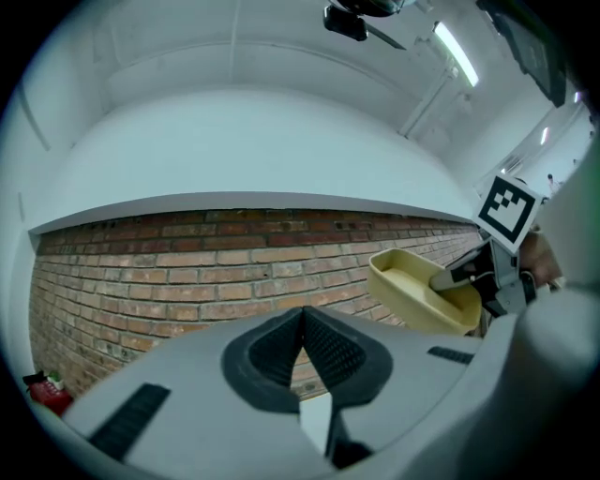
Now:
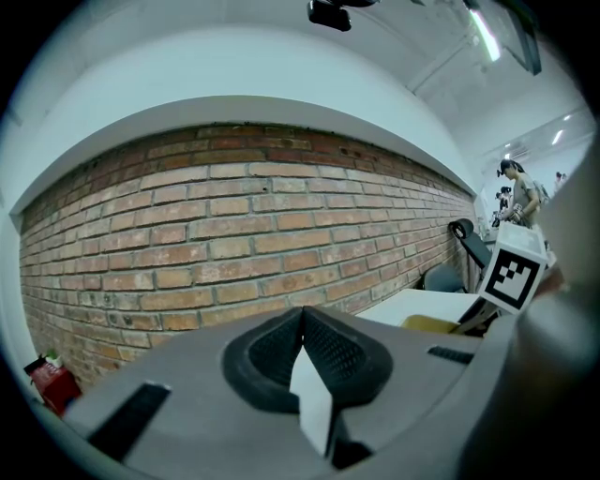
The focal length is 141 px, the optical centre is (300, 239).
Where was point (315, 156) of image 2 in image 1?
[311, 236]
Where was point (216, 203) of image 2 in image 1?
[223, 289]
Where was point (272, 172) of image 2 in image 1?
[272, 257]
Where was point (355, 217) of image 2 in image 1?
[350, 293]
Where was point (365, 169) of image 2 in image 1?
[359, 240]
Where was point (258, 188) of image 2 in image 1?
[259, 275]
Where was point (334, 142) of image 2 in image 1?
[329, 217]
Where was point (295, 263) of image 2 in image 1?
hidden
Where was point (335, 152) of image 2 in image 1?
[330, 228]
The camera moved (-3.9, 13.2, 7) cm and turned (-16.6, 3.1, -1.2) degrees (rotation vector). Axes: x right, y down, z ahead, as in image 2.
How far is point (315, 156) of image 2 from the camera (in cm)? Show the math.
Match in image 1: (311, 236)
Lens distortion: too large to triangulate
Depth by eye ≈ 47.2 cm
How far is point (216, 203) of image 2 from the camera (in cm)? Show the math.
Match in image 1: (223, 289)
Lens distortion: too large to triangulate
Depth by eye ≈ 34.9 cm
